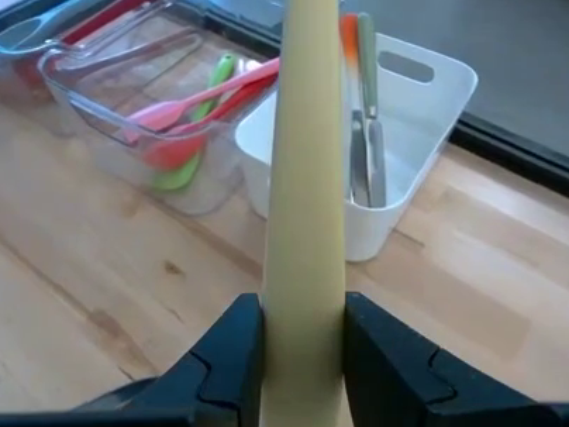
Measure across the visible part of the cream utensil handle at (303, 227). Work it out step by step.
Actual span ≈ 1.7 cm
Opposite edges: (268, 227), (342, 227)
Span in pixels = 342 - 268 = 74 px
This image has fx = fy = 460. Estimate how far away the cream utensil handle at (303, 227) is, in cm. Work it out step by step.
Distance from the camera = focal length * actual span / span in pixels = 460 * 1.7 / 74 = 10.6 cm
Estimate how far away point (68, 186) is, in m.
0.430
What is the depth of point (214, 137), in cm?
46.2
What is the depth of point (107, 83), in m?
0.519
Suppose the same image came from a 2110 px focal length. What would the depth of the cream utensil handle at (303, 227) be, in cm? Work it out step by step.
Distance from the camera = focal length * actual span / span in pixels = 2110 * 1.7 / 74 = 48.5 cm
